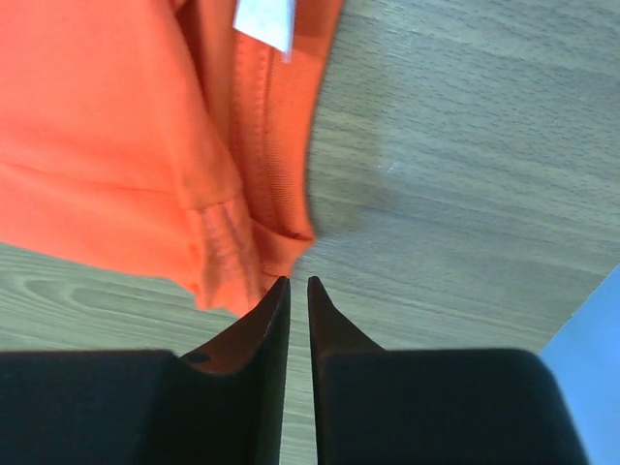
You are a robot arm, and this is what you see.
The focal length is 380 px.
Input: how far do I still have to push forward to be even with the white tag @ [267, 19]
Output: 46 millimeters
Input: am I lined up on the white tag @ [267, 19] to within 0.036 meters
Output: no
